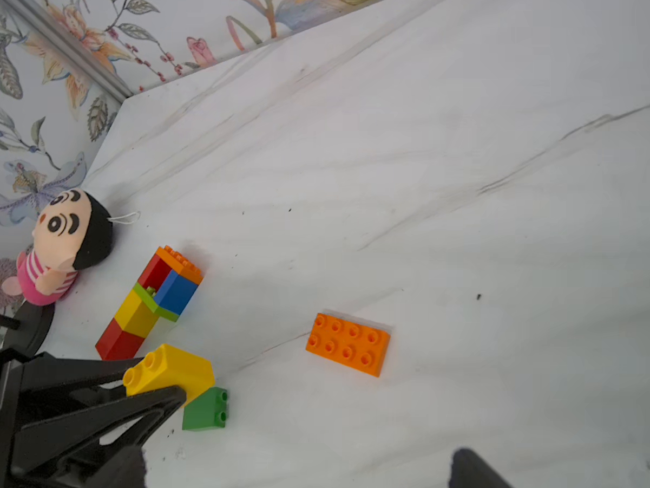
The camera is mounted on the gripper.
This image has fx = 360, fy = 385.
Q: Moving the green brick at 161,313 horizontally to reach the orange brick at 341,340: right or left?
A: right
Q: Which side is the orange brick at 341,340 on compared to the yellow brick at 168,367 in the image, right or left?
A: right
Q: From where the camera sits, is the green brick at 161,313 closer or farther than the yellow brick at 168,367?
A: farther
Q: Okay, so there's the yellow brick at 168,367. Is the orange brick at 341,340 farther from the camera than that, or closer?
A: farther
